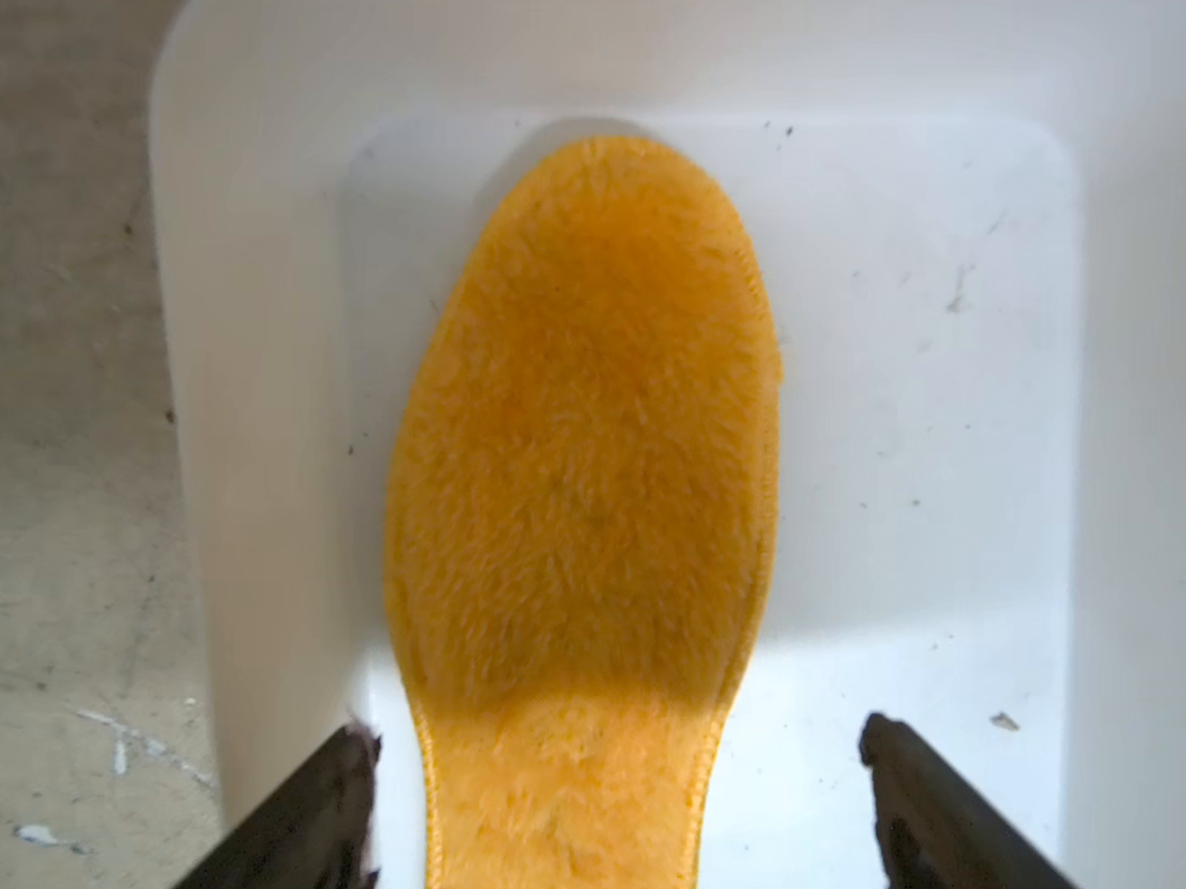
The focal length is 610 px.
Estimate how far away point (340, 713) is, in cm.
12.4
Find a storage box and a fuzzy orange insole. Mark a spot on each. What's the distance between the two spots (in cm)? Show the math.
Storage box: at (1179, 48), depth: about 10.9 cm
Fuzzy orange insole: at (578, 451), depth: about 12.0 cm
Difference across the image: about 12.9 cm
Depth difference = 12.0 - 10.9 = 1.1 cm
Total distance = sqrt(difference across the image^2 + depth difference^2) = sqrt(12.9^2 + 1.1^2) = 12.9 cm
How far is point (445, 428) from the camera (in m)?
0.116
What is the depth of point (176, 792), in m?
0.130
